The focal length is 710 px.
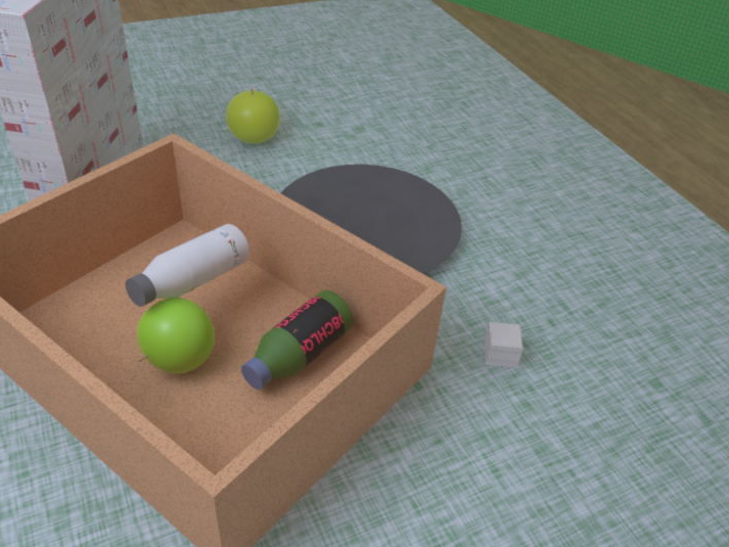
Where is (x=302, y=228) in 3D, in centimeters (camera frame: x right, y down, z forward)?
(-6.8, -4.9, 77.7)

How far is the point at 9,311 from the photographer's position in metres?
0.64

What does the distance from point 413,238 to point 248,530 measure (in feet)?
1.50

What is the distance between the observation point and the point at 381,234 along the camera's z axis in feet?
3.06

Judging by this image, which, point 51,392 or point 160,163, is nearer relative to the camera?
point 51,392

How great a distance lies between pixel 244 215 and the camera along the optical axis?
0.84 m

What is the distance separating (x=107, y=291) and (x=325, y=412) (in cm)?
35.8

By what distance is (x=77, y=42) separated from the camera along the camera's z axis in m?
0.80

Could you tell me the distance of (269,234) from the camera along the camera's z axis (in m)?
0.82

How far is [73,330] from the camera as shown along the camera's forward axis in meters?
0.78

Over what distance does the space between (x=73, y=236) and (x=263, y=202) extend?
0.709 feet

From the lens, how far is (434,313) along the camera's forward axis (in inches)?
27.59

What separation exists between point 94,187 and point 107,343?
173mm

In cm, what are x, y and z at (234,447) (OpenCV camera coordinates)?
(-12.4, 16.6, 68.2)

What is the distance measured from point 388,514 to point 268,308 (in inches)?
11.26

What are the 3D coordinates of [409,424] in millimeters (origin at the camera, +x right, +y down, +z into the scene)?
(45, 153, 717)

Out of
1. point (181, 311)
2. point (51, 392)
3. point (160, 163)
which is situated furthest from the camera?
point (160, 163)

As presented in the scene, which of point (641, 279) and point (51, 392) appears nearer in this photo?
point (51, 392)

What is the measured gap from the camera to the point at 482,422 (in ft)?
2.37

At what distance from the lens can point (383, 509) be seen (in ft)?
2.12

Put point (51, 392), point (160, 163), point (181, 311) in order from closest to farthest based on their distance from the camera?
point (51, 392) → point (181, 311) → point (160, 163)

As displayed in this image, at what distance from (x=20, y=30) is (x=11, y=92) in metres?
0.08
